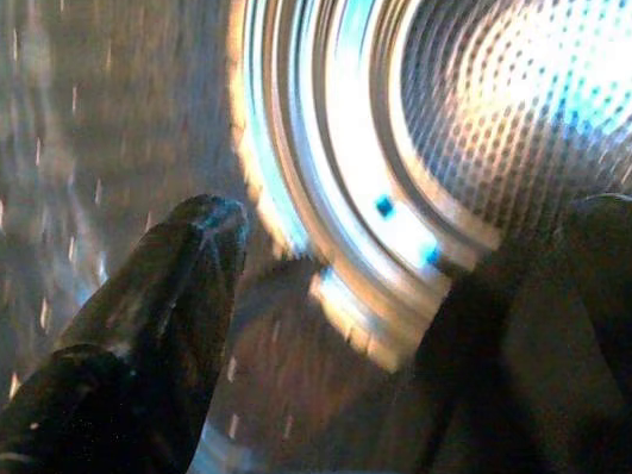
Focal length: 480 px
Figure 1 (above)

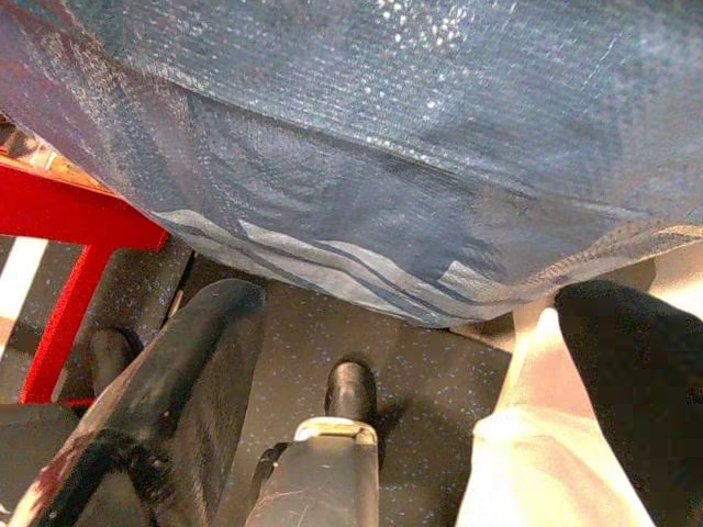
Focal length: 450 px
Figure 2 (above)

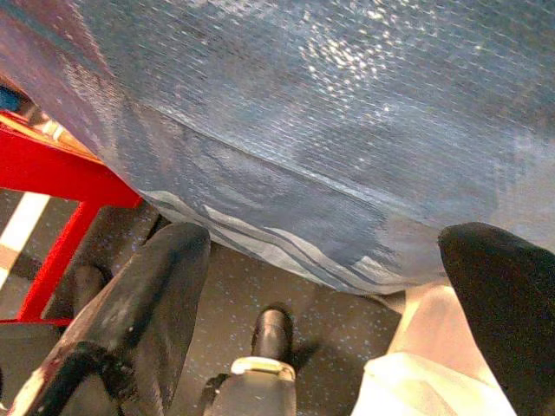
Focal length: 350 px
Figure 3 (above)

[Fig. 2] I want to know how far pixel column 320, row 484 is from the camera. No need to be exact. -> 234 millimetres
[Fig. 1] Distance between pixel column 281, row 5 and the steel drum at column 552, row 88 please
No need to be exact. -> 268 millimetres
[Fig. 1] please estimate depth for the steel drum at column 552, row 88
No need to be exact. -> 430 millimetres
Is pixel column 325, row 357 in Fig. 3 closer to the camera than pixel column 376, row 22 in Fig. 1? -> no
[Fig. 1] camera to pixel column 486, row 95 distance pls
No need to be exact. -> 457 millimetres
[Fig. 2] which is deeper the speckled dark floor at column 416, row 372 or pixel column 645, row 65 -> the speckled dark floor at column 416, row 372
